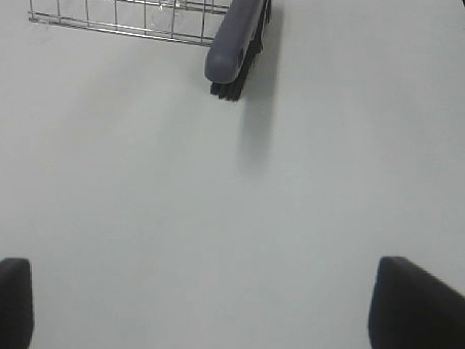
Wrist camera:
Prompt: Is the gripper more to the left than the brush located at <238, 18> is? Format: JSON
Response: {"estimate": true}

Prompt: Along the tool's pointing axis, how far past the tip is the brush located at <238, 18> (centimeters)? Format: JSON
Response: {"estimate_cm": 36.9}

